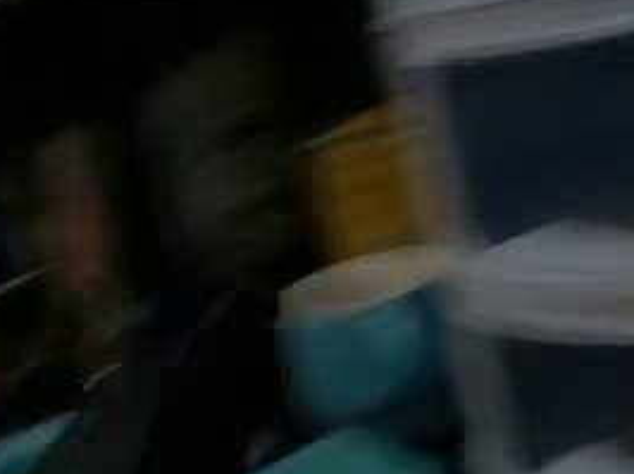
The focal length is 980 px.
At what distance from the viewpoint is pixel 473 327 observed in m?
0.363

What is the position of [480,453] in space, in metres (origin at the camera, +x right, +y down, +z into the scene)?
(0.065, 0.086, 0.383)

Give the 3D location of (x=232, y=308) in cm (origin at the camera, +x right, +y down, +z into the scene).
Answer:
(-0.8, 0.7, 9.7)

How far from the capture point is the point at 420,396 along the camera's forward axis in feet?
1.445

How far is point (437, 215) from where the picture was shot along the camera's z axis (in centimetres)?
35.5

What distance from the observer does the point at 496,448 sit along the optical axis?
1.226 ft

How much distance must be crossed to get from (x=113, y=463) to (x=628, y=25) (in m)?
0.239

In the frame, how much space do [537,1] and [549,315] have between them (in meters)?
0.110

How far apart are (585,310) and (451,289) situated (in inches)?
2.28

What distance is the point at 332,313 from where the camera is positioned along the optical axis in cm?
46.7

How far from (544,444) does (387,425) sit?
94mm

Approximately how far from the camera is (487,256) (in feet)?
1.142

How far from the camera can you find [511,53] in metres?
0.312

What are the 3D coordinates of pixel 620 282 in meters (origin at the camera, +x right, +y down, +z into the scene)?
(0.102, 0.016, 0.316)

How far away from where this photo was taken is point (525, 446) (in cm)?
36.9

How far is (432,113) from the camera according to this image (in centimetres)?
33.8
